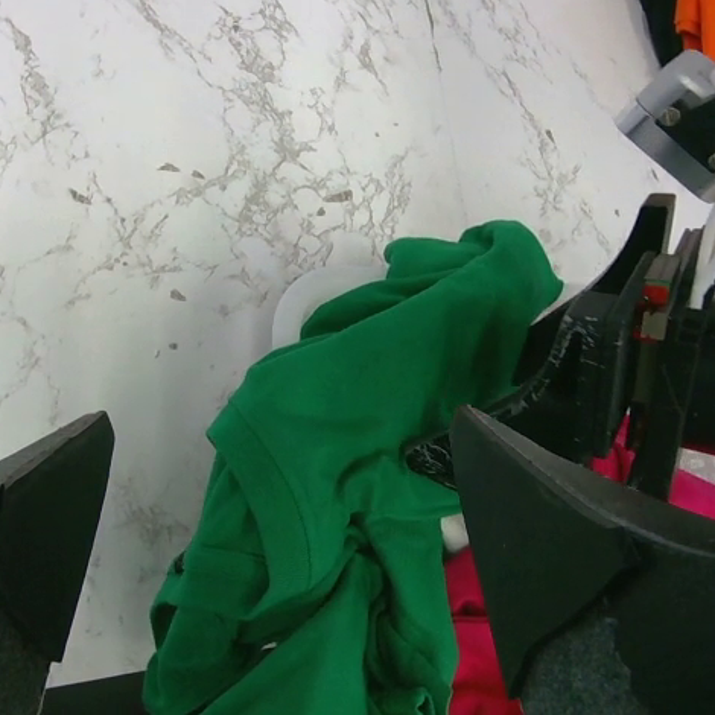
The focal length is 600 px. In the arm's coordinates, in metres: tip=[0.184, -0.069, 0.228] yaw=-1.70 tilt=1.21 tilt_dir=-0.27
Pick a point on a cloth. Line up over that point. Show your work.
Cloth: at (298, 607)
Where the gripper would land: (158, 492)
Offset right in the image ≈ 0.040 m
Offset up in the image ≈ -0.052 m
Image right, in the arm's axes = (cos(yaw), sin(yaw)) = (cos(-1.70), sin(-1.70)) = (-0.129, -0.992)
Image up, in the arm's axes = (-sin(yaw), cos(yaw)) = (0.992, -0.129)
Move = offset right · image right + offset up · image up = 0.040 · (-0.129, -0.992) + (-0.052) · (0.992, -0.129) = (-0.057, -0.033) m
Goal = tip + move = (0.184, -0.069) + (-0.057, -0.033) = (0.127, -0.102) m
Distance to move = √((-0.057)² + (-0.033)²) = 0.066 m
Lined up already (within 0.02 m)? 0.066 ≥ 0.02, so no
